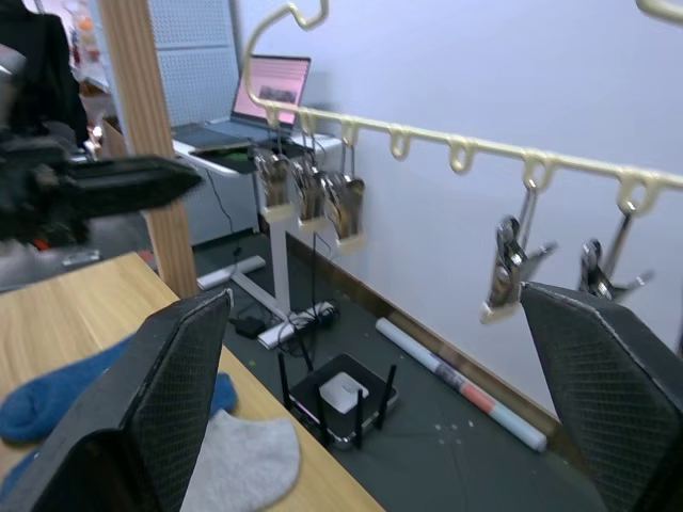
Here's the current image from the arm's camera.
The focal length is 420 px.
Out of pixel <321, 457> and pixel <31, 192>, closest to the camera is pixel <31, 192>.
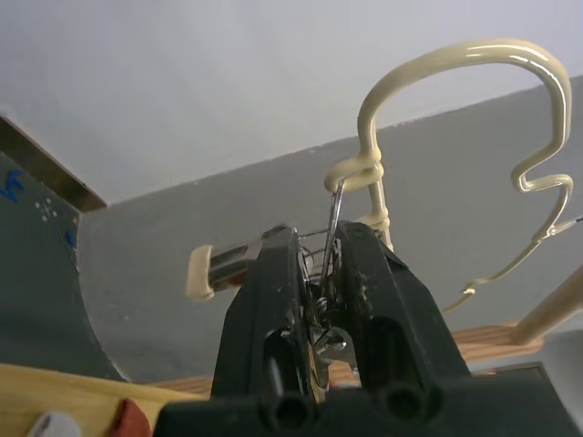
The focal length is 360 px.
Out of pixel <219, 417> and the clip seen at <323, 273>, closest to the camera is pixel <219, 417>.
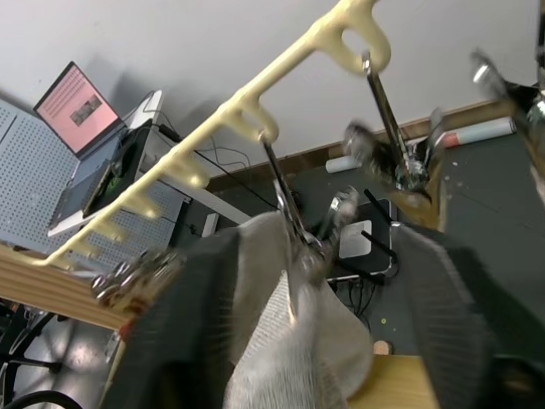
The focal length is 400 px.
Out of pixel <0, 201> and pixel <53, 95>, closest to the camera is pixel <53, 95>.
